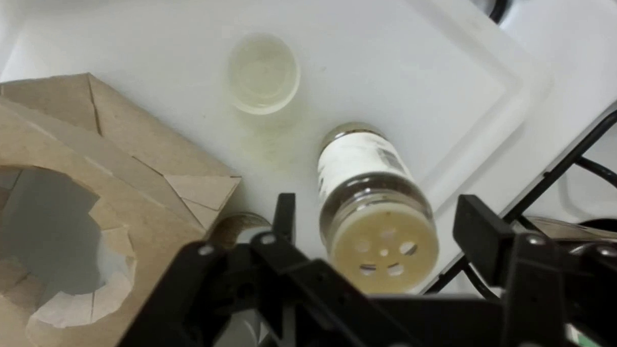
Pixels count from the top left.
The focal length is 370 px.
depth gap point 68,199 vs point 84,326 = 2.0 inches
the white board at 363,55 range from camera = 8.3 inches
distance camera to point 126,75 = 8.6 inches
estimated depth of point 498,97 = 8.5 inches
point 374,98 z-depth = 8.6 inches
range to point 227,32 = 8.2 inches
